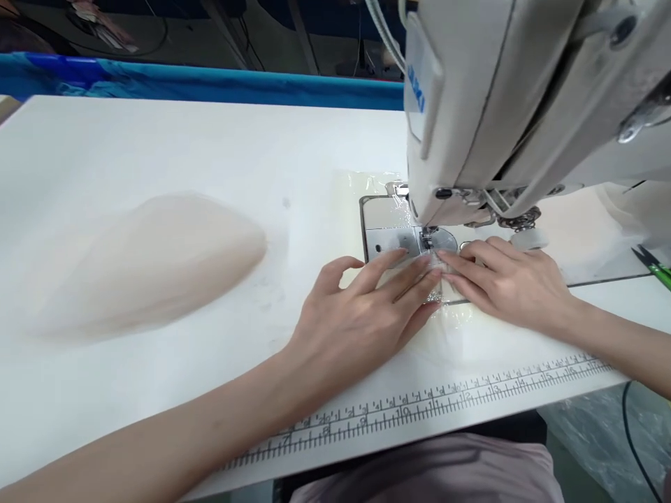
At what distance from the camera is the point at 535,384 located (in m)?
0.143

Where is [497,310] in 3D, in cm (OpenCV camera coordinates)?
(12.9, 6.8, 15.4)

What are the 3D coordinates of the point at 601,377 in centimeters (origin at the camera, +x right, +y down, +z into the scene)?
(22.6, 15.6, 12.5)

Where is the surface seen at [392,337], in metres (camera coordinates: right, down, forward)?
(0.038, 0.082, 0.159)

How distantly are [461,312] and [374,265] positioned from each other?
10.6 centimetres

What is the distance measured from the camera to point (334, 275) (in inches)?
7.17

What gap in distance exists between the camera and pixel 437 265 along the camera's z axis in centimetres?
21.7

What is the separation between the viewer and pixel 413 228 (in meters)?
0.244

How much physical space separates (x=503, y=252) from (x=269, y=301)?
0.709 ft

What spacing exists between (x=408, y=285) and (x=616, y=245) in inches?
10.55

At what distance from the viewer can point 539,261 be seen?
142 millimetres

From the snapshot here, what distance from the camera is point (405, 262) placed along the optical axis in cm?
22.1

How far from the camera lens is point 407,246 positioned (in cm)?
23.7

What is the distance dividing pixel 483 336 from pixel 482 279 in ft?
0.255

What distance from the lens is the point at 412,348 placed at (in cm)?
18.8

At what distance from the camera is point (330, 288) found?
0.598 feet
